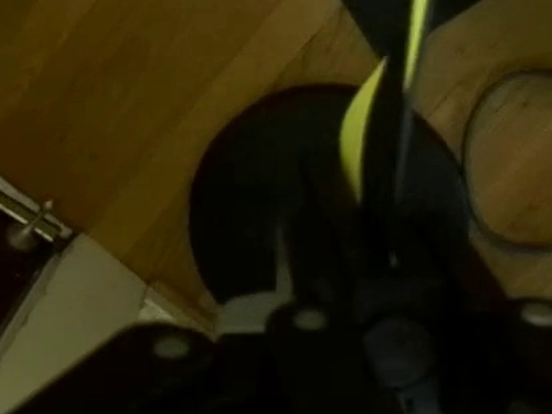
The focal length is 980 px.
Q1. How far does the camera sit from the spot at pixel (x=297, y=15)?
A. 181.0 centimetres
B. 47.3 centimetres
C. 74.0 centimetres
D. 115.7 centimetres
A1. D

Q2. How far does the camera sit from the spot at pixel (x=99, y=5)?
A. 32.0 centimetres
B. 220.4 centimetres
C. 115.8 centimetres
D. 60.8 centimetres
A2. C

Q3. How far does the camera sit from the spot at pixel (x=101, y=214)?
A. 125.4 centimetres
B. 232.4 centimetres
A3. A

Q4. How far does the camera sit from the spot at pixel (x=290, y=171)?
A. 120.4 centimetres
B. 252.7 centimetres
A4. A

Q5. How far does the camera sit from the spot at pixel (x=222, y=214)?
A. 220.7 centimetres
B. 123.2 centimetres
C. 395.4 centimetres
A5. B

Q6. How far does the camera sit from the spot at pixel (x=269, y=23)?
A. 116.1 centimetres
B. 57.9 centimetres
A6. A

